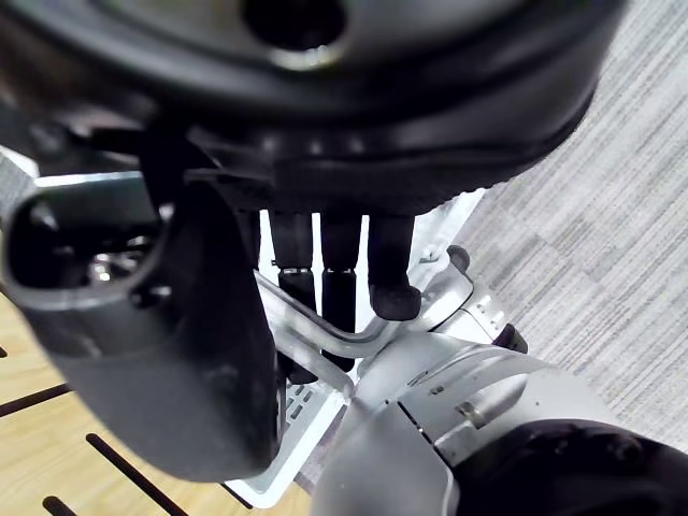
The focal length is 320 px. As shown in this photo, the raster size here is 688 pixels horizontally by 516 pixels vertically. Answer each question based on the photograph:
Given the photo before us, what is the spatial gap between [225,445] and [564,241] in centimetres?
81.0

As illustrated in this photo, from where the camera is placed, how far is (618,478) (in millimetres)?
64

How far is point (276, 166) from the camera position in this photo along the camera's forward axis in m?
0.054

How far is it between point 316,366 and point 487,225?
0.705 m

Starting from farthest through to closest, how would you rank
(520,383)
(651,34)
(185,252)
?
(651,34) > (520,383) > (185,252)

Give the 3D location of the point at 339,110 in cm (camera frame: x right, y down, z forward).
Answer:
(-0.1, -2.2, 4.6)

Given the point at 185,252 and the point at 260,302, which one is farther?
the point at 260,302

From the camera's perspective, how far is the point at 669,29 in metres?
0.612

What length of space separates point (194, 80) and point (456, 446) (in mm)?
95

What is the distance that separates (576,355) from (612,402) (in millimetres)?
139

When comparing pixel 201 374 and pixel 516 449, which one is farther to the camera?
pixel 516 449

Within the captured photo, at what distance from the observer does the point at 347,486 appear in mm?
96

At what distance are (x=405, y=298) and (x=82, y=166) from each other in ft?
0.332

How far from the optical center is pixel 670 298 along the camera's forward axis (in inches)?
26.81

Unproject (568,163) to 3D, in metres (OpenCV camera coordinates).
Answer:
(0.458, -0.205, 0.682)

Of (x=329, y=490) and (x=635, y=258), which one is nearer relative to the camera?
(x=329, y=490)

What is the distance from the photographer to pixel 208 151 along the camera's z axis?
0.168ft

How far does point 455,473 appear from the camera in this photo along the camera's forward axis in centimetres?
7.8

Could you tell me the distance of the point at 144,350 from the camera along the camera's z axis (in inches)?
1.79

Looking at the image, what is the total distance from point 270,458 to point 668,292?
0.916 m

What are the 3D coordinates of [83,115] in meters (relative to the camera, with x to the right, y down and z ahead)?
(-0.035, -0.019, 0.043)

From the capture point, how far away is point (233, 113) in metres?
0.045

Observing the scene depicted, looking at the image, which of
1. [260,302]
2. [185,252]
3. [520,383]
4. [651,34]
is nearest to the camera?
[185,252]
